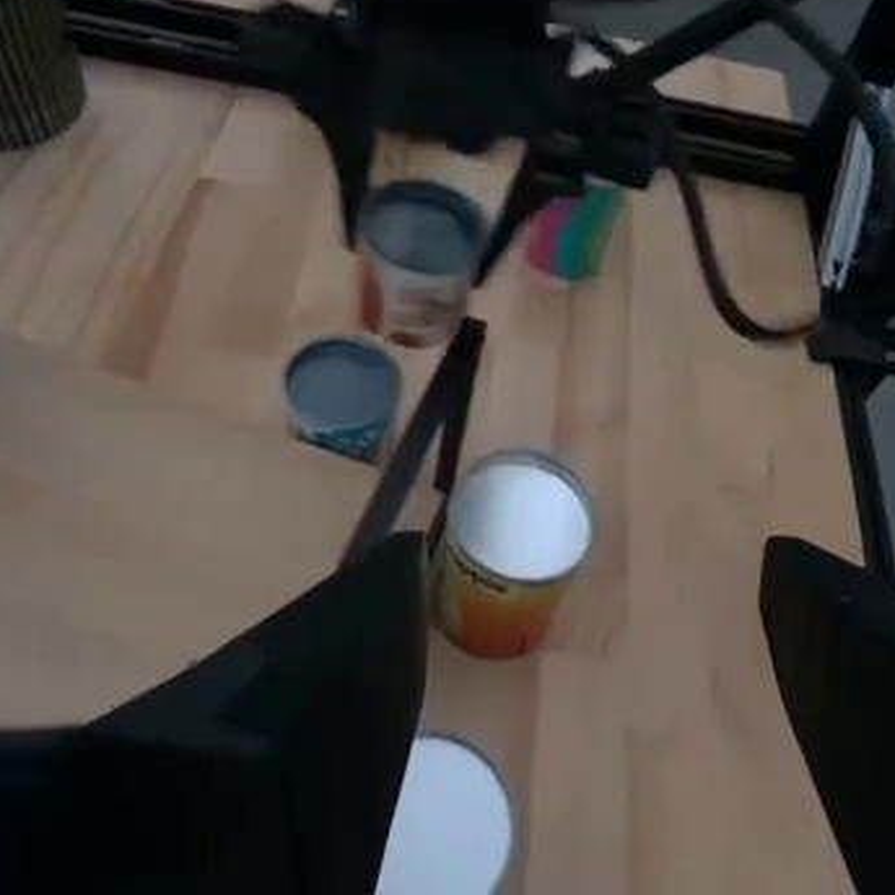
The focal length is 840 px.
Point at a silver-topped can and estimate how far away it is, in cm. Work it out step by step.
Pixel: (421, 229)
Edges: (422, 182), (422, 346)
Apparent span = 346 - 182 = 164 px
Physical span ≈ 8.0 cm
Depth = focal length · physical span / apparent span = 840 · 8.0 / 164 = 41.0 cm
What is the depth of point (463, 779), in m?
0.315
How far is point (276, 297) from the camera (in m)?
0.555
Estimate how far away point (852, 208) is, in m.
0.660
